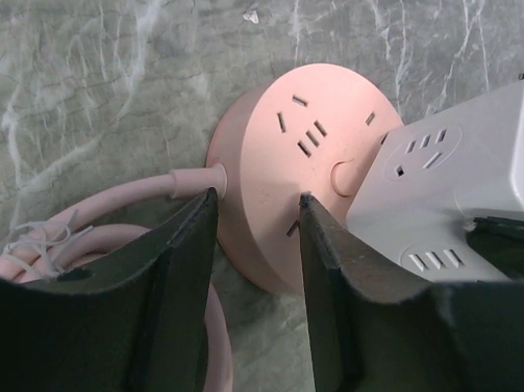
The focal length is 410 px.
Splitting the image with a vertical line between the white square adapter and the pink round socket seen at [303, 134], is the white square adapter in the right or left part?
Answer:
right
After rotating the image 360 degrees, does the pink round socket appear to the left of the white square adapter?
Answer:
yes
